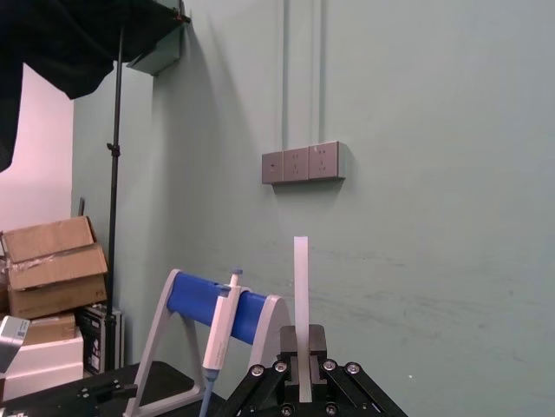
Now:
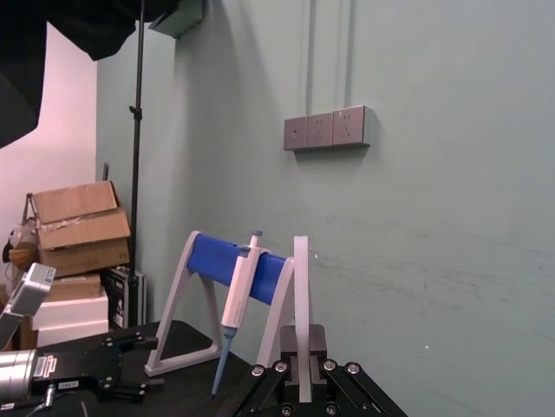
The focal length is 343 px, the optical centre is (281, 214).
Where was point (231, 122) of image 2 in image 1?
[209, 156]
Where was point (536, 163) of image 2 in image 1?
[499, 194]
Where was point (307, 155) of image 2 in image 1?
[285, 189]
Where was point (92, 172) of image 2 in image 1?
[67, 207]
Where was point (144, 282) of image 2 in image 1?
[122, 320]
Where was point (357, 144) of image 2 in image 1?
[333, 178]
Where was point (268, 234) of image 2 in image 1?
[248, 267]
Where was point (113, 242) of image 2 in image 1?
[89, 279]
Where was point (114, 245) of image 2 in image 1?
[90, 282]
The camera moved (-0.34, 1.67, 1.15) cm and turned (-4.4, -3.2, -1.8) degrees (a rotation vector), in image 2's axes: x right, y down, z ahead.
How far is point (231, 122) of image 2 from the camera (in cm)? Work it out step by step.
In image 1: (209, 156)
Lens distortion: small
Corrected for the turn = (209, 156) rotated by (4.4, 3.2, 1.8) degrees = (230, 127)
Parallax in y = 127 - 122 = 5 px, too small to triangulate
Depth ≈ 118.6 cm
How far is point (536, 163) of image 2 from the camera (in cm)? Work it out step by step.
In image 1: (499, 194)
Lens distortion: small
Corrected for the turn = (499, 194) rotated by (4.4, 3.2, 1.8) degrees = (530, 174)
Parallax in y = 174 - 163 = 11 px
Pixels from centre = 174 - 214 = -40 px
Depth = (focal length · move down - pixels from centre · move ahead) / parallax = (343 · 1.67 - (-40) · 1.15) / 11 = (572.81 - (-46)) / 11 = 618.81 / 11 = 56.3 cm
